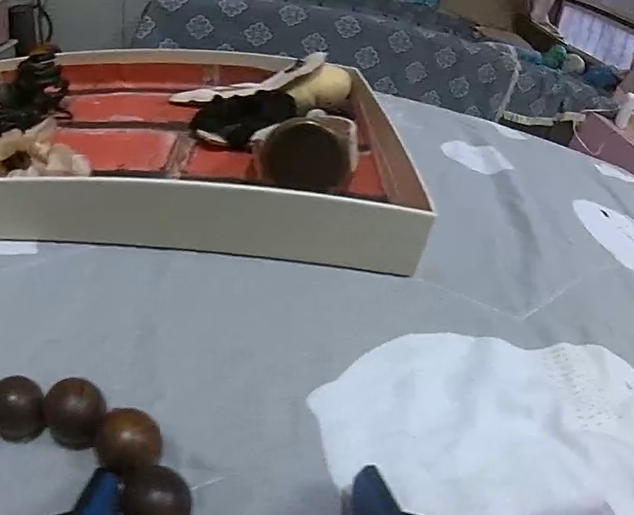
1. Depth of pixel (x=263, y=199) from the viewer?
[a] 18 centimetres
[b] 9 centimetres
[a]
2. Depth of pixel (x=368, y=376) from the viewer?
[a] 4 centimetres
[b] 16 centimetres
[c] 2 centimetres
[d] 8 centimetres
[b]
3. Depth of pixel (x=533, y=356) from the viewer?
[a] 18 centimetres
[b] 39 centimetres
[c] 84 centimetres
[a]
